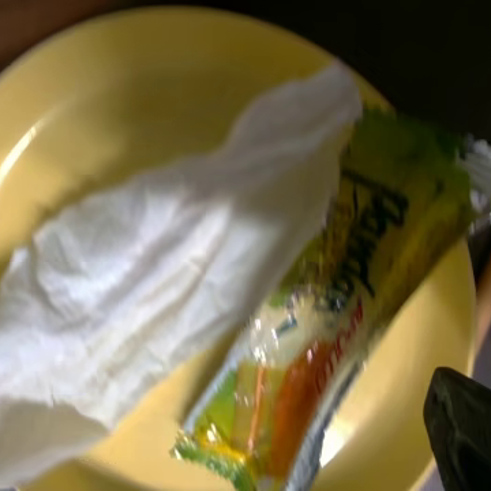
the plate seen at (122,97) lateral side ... Left
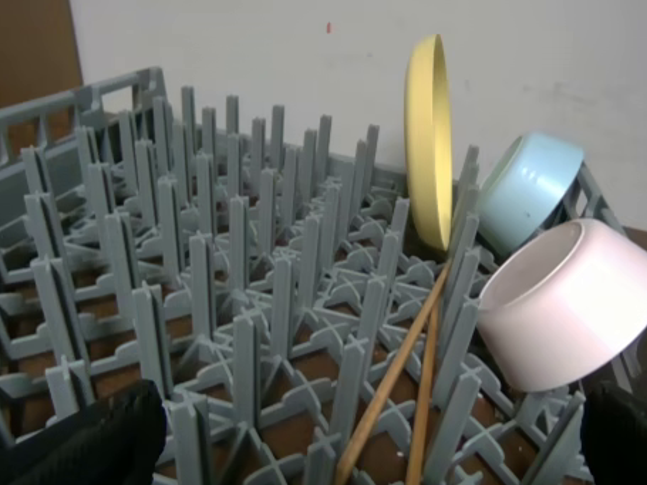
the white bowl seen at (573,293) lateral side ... Right
